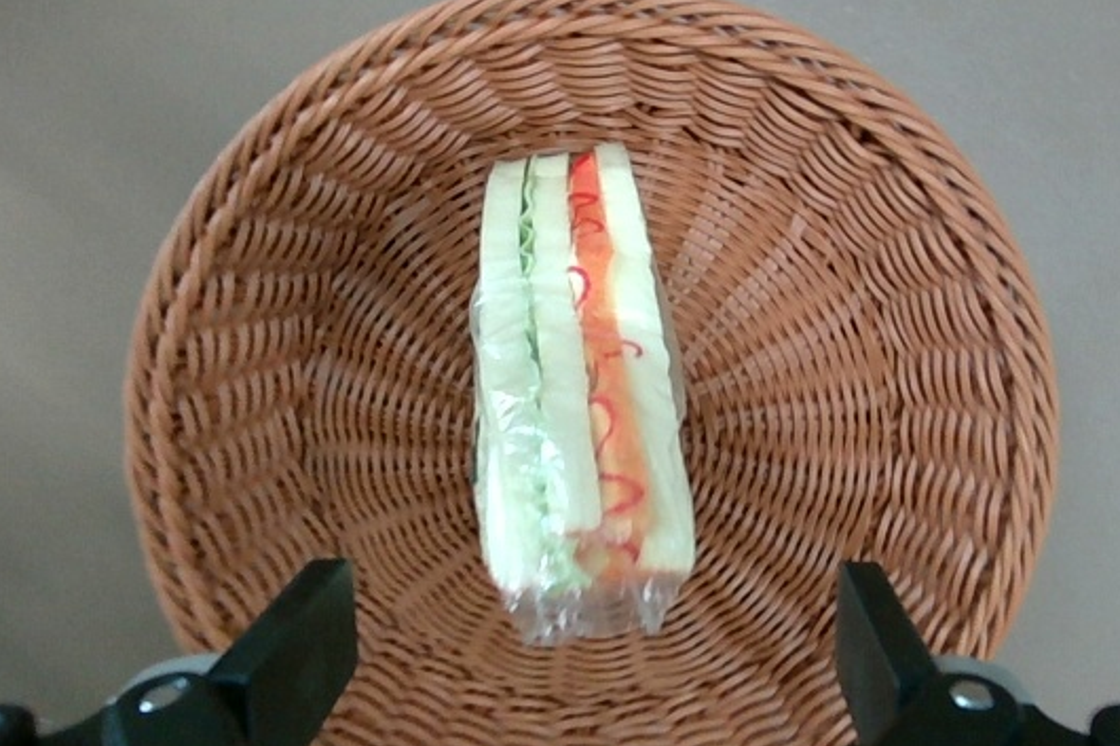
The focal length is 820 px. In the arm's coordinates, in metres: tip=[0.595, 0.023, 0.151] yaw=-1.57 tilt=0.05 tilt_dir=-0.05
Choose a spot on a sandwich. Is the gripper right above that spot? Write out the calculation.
Sandwich: at (573, 394)
Where the gripper would land: (608, 533)
Error right in the image ≈ -0.009 m
Error up in the image ≈ 0.026 m
Image right, in the arm's axes = (cos(yaw), sin(yaw)) = (cos(-1.57), sin(-1.57)) = (0.001, -1.000)
Image up, in the arm's axes = (-sin(yaw), cos(yaw)) = (1.000, 0.001)
Move = error right × image right + error up × image up = -0.009 × (0.001, -1.000) + 0.026 × (1.000, 0.001) = (0.026, 0.009) m
New position = tip + move = (0.595, 0.023) + (0.026, 0.009) = (0.621, 0.032) m
Distance to move = √(0.026² + 0.009²) = 0.028 m
Lined up (within 0.02 m)? 0.028 ≥ 0.02, so no
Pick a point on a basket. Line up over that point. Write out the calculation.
Basket: at (888, 408)
Where the gripper would land: (608, 533)
Error right in the image ≈ 0.096 m
Error up in the image ≈ 0.000 m
Image right, in the arm's axes = (cos(yaw), sin(yaw)) = (cos(-1.57), sin(-1.57)) = (0.001, -1.000)
Image up, in the arm's axes = (-sin(yaw), cos(yaw)) = (1.000, 0.001)
Move = error right × image right + error up × image up = 0.096 × (0.001, -1.000) + 0.000 × (1.000, 0.001) = (0.000, -0.096) m
New position = tip + move = (0.595, 0.023) + (0.000, -0.096) = (0.595, -0.073) m
Distance to move = √(0.000² + (-0.096)²) = 0.096 m
Already lined up (within 0.02 m)? 0.096 ≥ 0.02, so no
